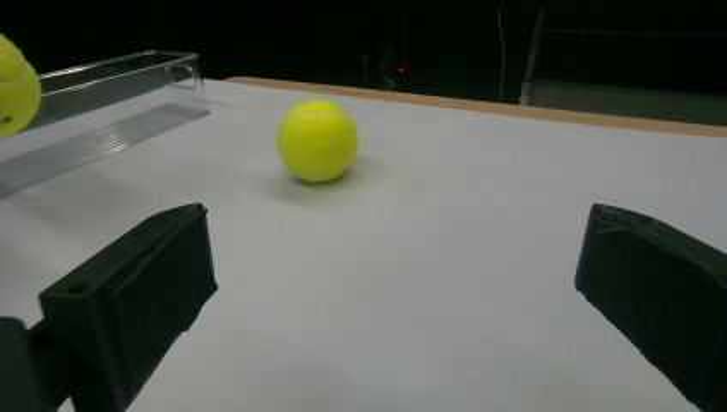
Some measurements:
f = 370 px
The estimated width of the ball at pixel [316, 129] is 6.1 centimetres.
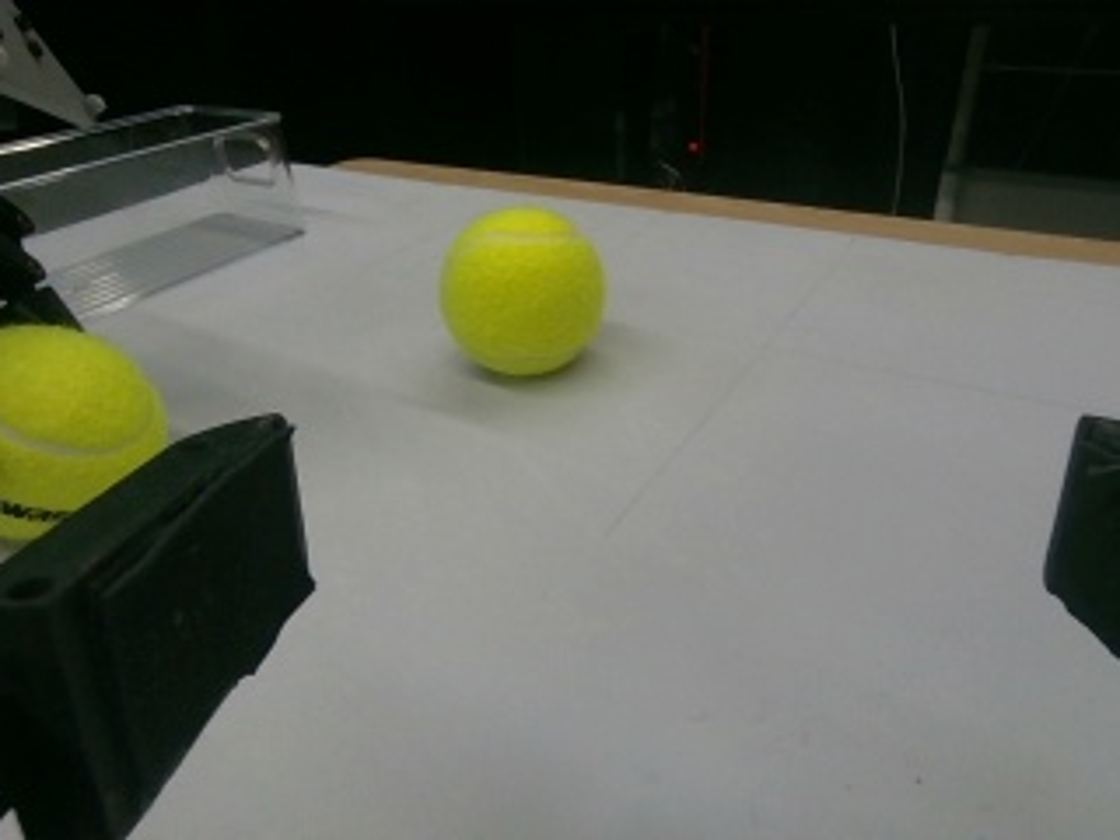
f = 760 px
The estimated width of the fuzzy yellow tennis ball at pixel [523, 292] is 6.1 centimetres.
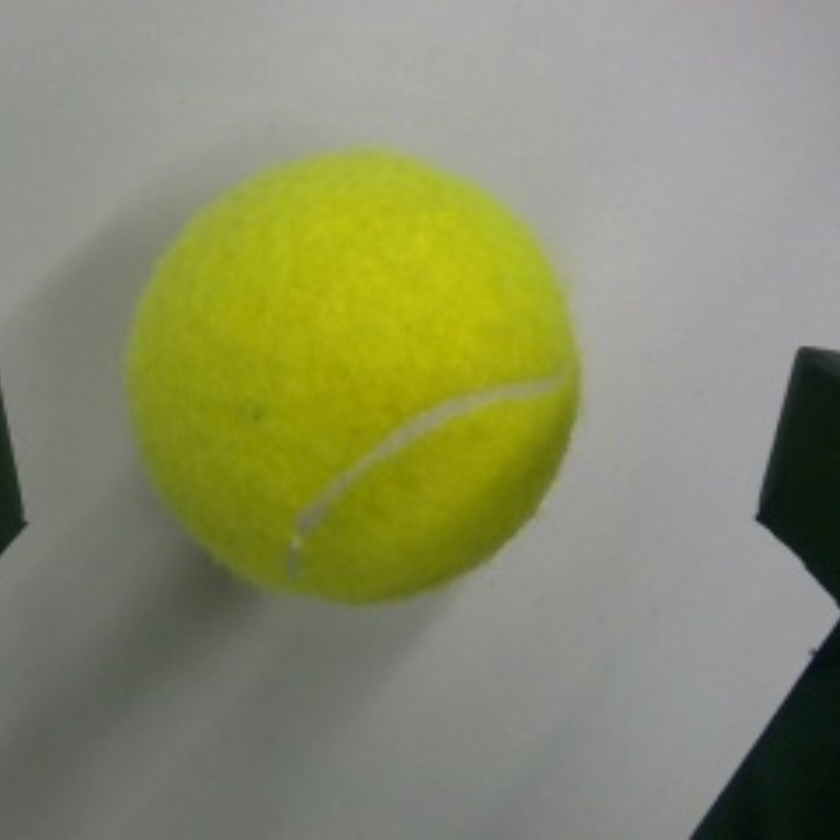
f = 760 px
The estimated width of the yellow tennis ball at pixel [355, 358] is 5.9 centimetres.
